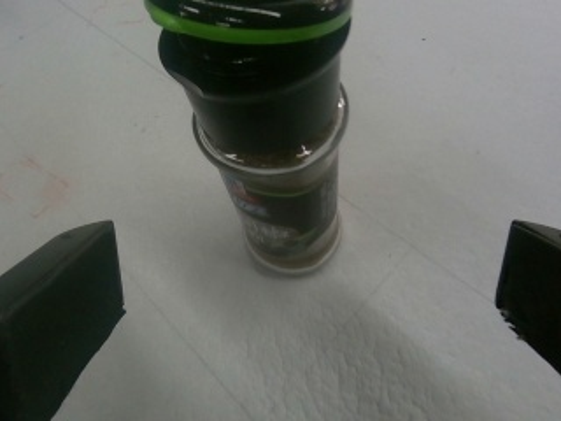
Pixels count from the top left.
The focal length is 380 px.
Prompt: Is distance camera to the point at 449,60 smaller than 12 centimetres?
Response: no

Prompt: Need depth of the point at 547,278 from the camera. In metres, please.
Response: ~0.078 metres

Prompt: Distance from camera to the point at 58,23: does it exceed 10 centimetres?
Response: yes

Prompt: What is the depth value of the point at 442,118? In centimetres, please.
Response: ~19.6 centimetres

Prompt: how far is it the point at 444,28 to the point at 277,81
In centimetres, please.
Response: ~20.6 centimetres

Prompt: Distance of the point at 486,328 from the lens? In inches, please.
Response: ~5.7 inches

